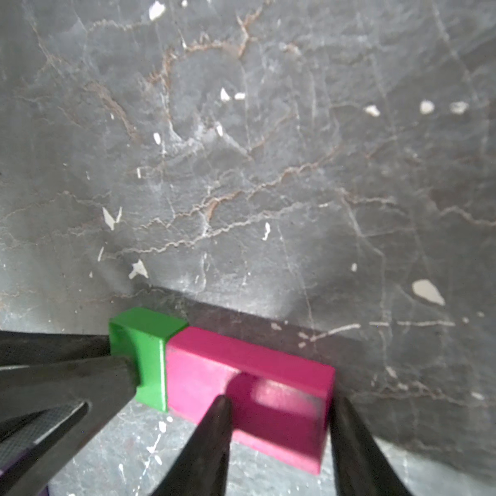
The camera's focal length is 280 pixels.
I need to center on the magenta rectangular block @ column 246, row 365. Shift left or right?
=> left
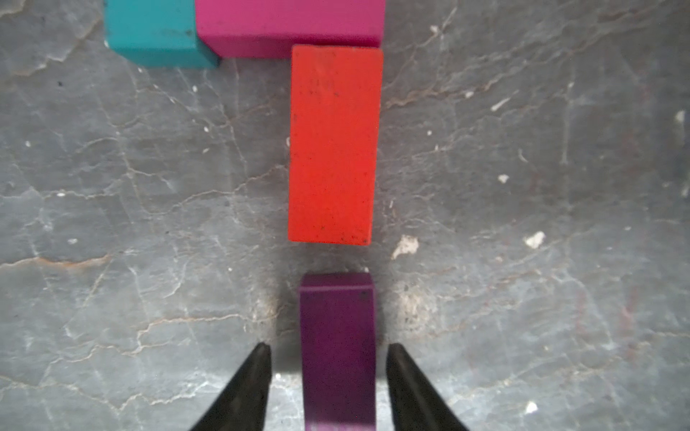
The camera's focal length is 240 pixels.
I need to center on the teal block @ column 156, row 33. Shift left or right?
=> left
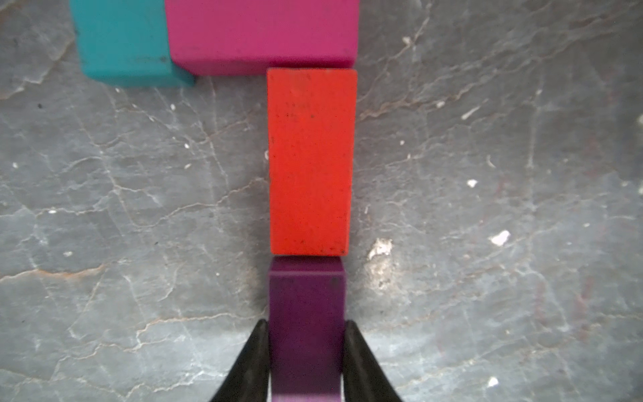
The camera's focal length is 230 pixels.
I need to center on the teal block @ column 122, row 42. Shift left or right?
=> left
